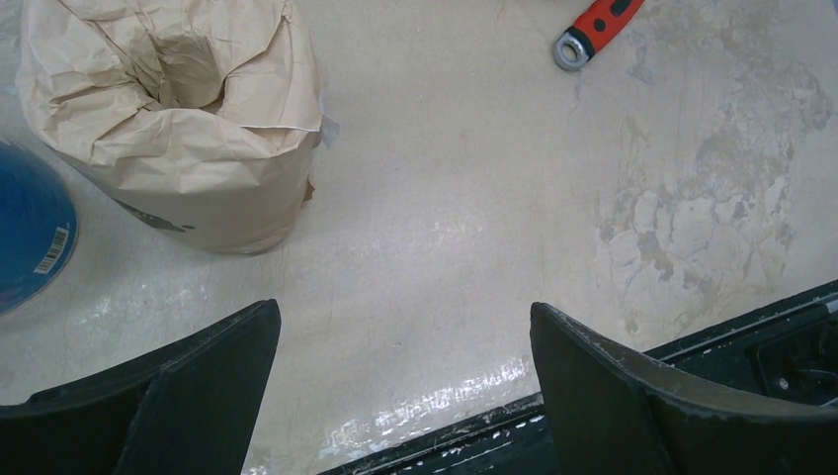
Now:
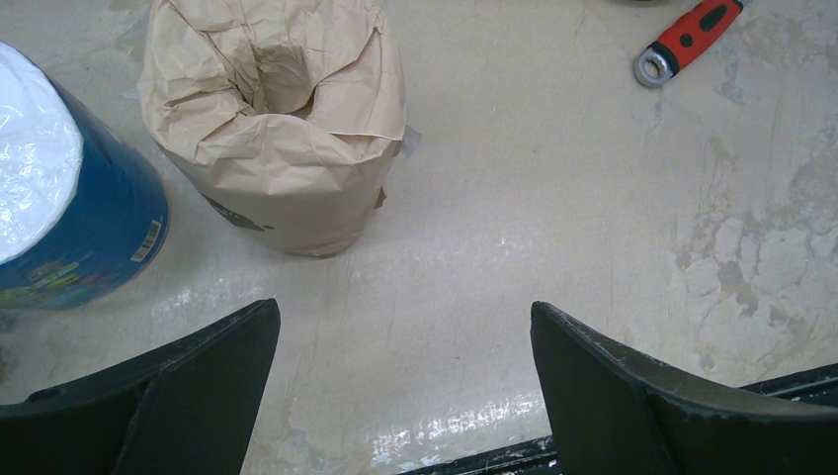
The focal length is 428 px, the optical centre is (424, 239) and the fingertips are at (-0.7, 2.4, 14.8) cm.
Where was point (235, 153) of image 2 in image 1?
[138, 152]
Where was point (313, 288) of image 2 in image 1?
[246, 286]
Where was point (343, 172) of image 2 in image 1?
[259, 166]
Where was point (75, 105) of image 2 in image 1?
out of view
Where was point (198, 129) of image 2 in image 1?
[92, 127]
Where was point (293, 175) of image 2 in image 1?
[207, 172]
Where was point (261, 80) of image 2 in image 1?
[166, 73]
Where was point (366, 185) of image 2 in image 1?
[287, 178]
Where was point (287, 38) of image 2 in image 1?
[189, 27]
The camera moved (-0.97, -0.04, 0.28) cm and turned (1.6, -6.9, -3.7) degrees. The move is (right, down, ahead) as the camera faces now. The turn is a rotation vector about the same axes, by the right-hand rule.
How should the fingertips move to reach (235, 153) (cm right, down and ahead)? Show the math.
In image 1: (138, 152)
Lens distortion: small, but there's too little parallax to triangulate reliably
Depth ≈ 15.6 cm
Right of the camera = (x - centre x) × depth / focal length = (235 - 424) × 15.6 / 428 = -6.9 cm
Down from the camera = (y - centre y) × depth / focal length = (153 - 239) × 15.6 / 428 = -3.1 cm
From the fingertips = (right, down, depth) - fingertips = (-6.9, -3.1, 15.6) - (-0.7, 2.4, 14.8) = (-6.2, -5.5, 0.8) cm
If I closed now, would that point be between the fingertips? no
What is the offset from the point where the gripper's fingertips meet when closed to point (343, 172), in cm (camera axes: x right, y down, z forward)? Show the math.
In image 1: (259, 166)
Lens distortion: small
Without the rotation = (259, 166) rotated by (-1.6, 6.9, 3.7) degrees = (321, 172)
Shift in x = 321 - 343 = -22 px
Pixels from centre = 321 - 424 = -103 px
Depth = (focal length × move right - pixels from centre × move ahead) / shift = (428 × (-0.97) - (-103) × 0.28) / (-22) = (-415.16 - (-28.84)) / (-22) = -386.32 / (-22) = 17.6 cm
Right of the camera = (x - centre x) × depth / focal length = (343 - 424) × 17.6 / 428 = -3.3 cm
Down from the camera = (y - centre y) × depth / focal length = (172 - 239) × 17.6 / 428 = -2.8 cm
From the fingertips = (right, down, depth) - fingertips = (-3.3, -2.8, 17.6) - (-0.7, 2.4, 14.8) = (-2.6, -5.2, 2.8) cm
If I closed now, would that point be between the fingertips? no
